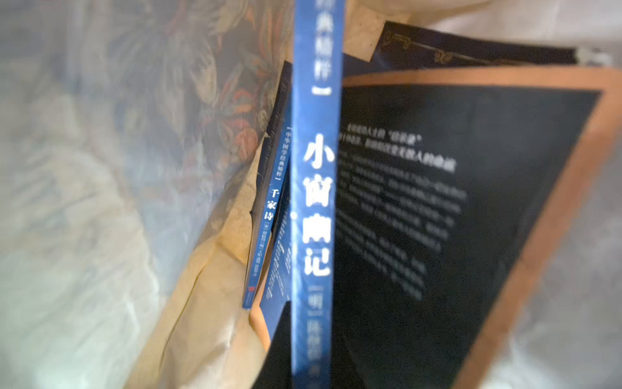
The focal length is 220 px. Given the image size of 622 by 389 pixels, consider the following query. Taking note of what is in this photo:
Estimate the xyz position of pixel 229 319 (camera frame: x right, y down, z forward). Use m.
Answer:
(-0.071, 0.109, 0.196)

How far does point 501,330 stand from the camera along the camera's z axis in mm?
73

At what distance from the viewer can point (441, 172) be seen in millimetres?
90

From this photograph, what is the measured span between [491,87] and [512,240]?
0.051m

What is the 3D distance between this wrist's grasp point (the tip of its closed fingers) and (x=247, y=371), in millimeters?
121

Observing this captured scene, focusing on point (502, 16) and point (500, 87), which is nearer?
point (500, 87)

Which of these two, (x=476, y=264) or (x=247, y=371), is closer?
(x=476, y=264)

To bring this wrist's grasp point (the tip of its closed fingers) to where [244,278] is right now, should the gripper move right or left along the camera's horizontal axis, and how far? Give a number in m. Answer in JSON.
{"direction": "left", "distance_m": 0.069}

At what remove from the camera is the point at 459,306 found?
0.081 m

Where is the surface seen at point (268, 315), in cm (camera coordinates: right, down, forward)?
(-3.2, 9.3, 17.3)

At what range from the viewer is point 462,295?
0.266 ft

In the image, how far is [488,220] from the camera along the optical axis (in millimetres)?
77

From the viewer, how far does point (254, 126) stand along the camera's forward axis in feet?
0.559

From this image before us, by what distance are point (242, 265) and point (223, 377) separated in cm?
9.8

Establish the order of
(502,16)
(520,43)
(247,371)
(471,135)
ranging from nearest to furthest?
(471,135)
(520,43)
(502,16)
(247,371)

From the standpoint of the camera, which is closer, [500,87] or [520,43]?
[500,87]

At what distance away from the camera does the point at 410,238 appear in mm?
98

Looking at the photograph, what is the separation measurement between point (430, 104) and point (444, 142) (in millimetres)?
18

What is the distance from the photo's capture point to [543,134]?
6.7 centimetres

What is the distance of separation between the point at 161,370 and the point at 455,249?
215 mm

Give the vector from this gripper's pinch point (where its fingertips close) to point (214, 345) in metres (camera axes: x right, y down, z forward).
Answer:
(-0.079, 0.070, 0.086)

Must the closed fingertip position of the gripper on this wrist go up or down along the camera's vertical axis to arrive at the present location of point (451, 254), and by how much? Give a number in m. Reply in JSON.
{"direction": "up", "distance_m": 0.027}

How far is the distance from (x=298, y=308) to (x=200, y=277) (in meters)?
0.229

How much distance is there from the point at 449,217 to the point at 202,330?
213 mm

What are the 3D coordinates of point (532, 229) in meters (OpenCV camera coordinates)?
(0.071, 0.012, 0.069)

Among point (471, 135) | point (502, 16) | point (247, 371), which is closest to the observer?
point (471, 135)

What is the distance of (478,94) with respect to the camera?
0.082 m
